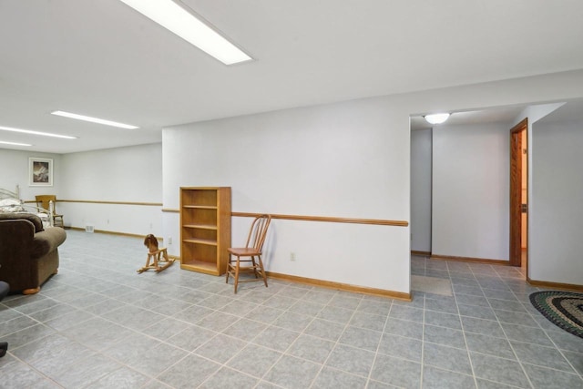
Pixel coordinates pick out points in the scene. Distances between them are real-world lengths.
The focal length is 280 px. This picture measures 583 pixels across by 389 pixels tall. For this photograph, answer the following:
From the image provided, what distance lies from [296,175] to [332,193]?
0.56m

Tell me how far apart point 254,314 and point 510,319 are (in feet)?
8.12

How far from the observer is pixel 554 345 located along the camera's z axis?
225 cm

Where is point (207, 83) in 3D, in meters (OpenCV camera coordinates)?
(-0.86, -1.14, 2.90)

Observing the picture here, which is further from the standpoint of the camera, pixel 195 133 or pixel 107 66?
pixel 195 133

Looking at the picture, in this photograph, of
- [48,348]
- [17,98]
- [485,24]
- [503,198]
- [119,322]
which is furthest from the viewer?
[503,198]

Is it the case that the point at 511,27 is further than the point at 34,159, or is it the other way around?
the point at 34,159

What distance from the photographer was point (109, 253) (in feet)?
17.8

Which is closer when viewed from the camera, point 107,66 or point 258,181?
point 107,66

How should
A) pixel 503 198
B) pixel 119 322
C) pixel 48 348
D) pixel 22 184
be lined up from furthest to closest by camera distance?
pixel 22 184 > pixel 503 198 > pixel 119 322 > pixel 48 348

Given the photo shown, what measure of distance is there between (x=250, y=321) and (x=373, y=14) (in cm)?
266

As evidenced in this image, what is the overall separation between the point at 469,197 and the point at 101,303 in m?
5.49

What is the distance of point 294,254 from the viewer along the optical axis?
152 inches

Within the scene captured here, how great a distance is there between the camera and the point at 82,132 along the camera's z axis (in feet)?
17.8

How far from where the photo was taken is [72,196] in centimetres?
855

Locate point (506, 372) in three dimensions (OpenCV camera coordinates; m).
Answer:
(1.48, 1.22, 1.95)

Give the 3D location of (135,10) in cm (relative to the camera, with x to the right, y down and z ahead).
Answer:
(-91, -108, 166)

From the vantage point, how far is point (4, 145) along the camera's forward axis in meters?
6.88

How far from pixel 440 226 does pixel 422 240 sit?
448 mm

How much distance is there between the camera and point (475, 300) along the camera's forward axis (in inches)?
125

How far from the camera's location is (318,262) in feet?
12.1

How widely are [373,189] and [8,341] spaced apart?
3.68 m

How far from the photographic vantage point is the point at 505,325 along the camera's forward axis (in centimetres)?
259
